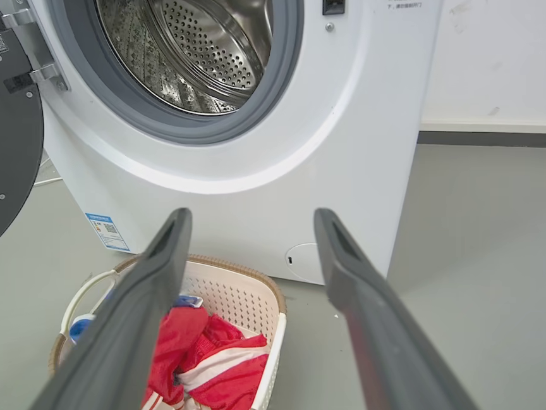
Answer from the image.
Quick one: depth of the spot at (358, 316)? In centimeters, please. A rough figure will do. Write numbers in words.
eight centimetres

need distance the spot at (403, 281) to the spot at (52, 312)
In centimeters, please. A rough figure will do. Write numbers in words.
seventy-four centimetres

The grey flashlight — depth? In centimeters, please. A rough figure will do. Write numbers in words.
not in frame

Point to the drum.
(199, 45)

